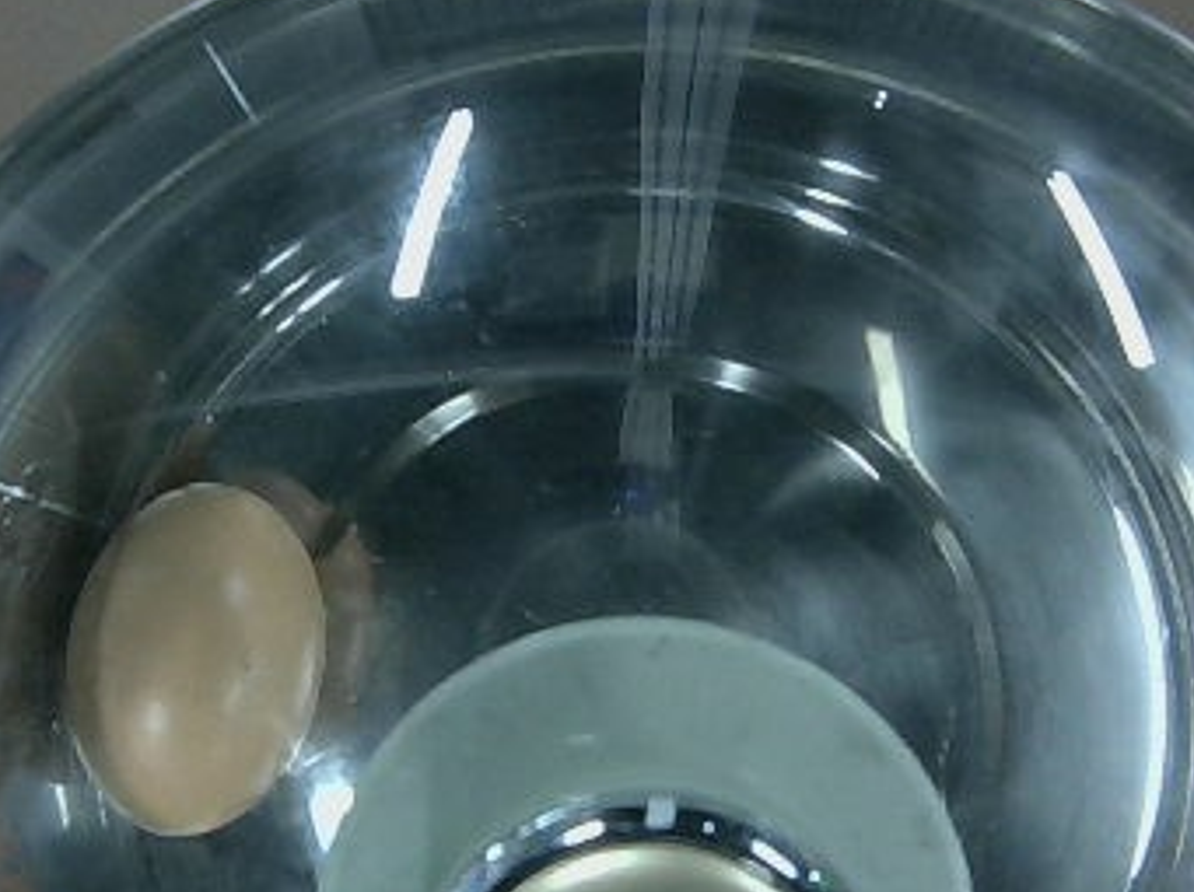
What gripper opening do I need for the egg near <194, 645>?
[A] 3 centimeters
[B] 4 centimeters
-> [B] 4 centimeters
